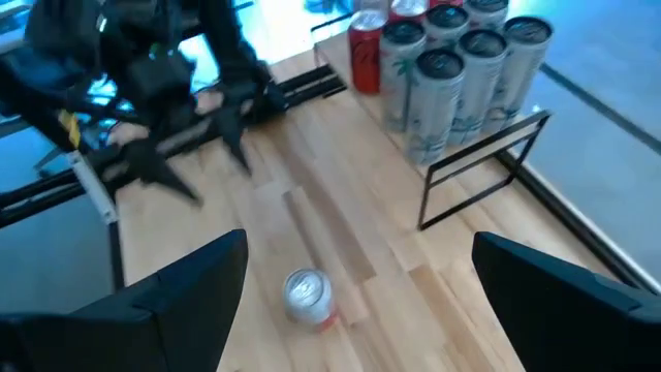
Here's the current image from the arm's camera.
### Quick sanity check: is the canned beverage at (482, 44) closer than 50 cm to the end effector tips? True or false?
True

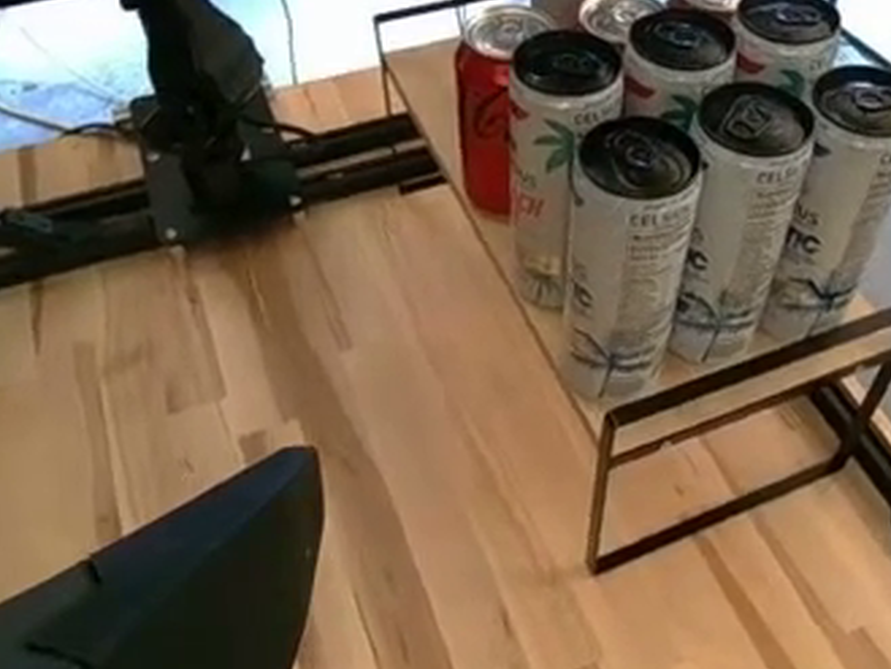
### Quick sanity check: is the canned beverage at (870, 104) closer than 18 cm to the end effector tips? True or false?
False

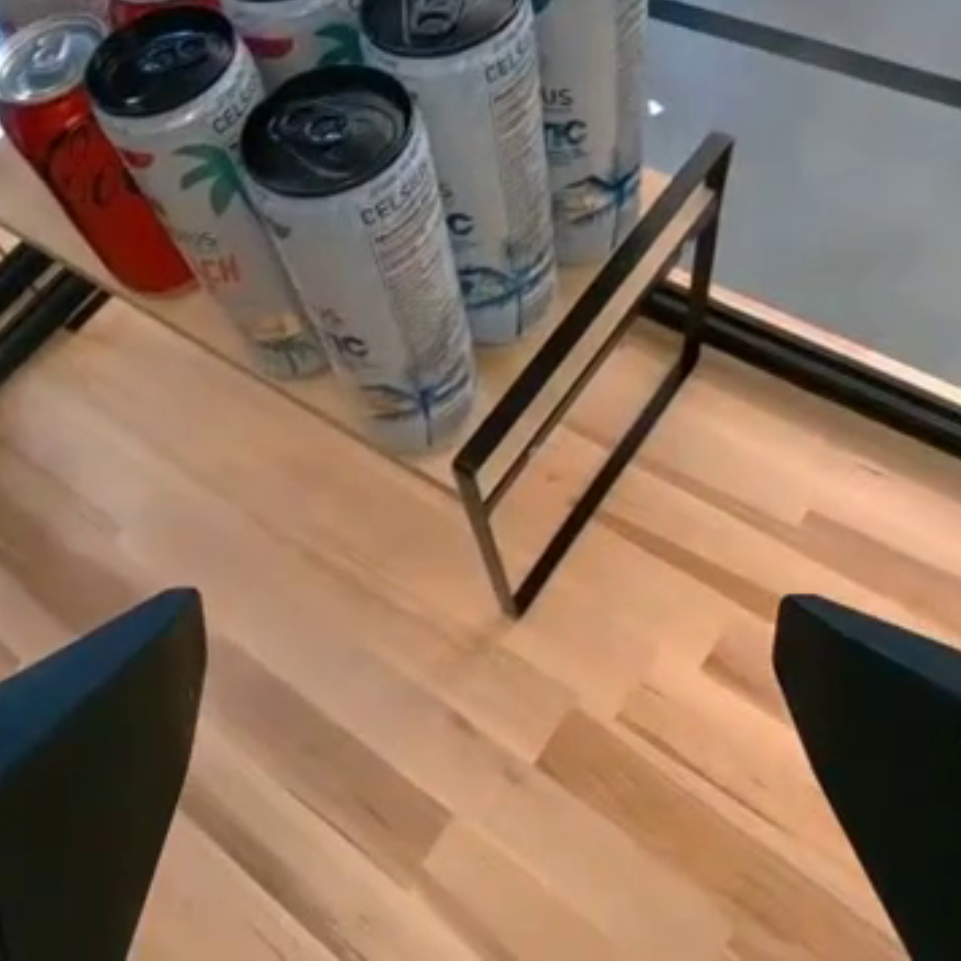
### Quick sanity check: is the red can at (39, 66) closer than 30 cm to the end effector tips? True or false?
False

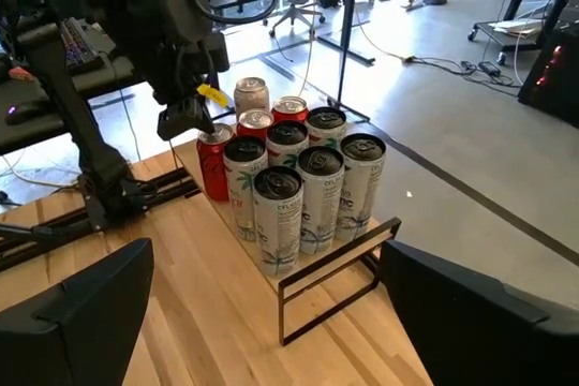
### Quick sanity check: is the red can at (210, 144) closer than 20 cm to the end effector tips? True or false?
False

